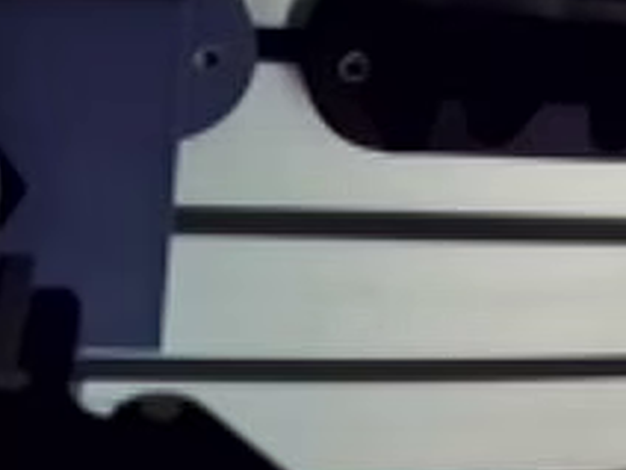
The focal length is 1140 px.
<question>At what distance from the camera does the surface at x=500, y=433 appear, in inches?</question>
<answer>I'd say 13.9 inches.</answer>
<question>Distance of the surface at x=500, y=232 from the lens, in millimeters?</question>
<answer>Depth: 313 millimeters.</answer>
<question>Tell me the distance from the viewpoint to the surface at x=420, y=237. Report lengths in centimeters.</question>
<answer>The depth is 30.7 centimeters.</answer>
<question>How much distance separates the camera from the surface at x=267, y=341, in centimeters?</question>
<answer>That's 31.7 centimeters.</answer>
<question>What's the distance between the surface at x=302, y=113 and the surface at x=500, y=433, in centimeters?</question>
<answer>It's about 13.4 centimeters.</answer>
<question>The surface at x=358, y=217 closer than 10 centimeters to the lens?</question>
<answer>No</answer>
